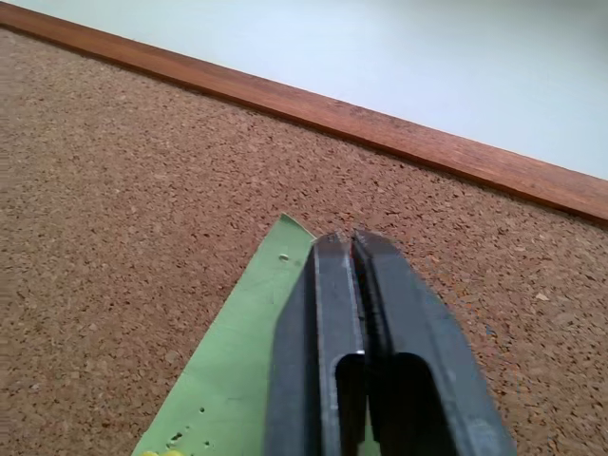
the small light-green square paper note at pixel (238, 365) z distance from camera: 0.097 metres.
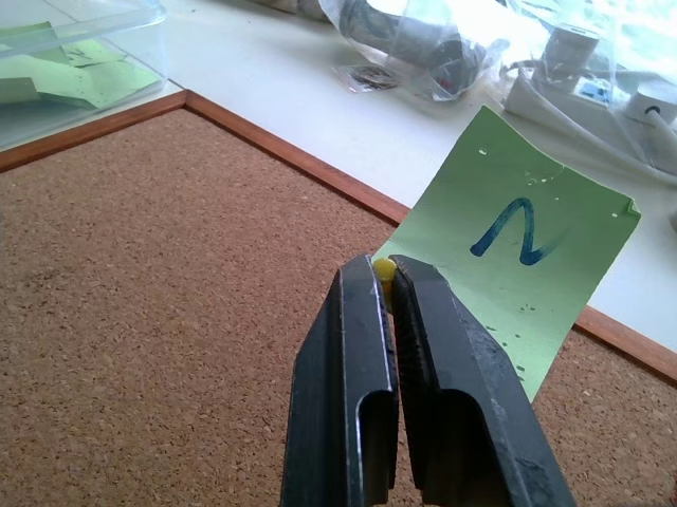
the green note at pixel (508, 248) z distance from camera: 0.132 metres.
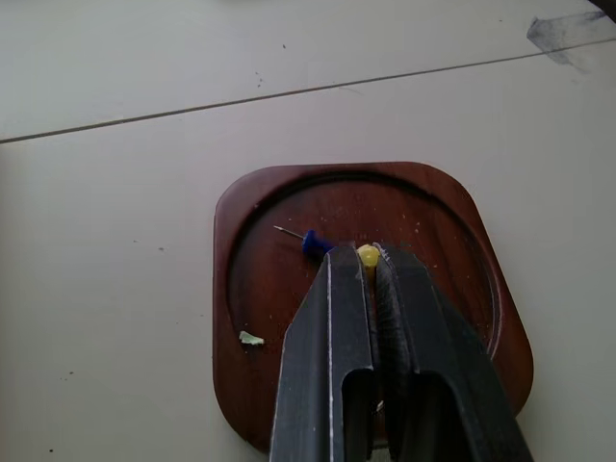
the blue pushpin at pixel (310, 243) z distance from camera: 0.167 metres.
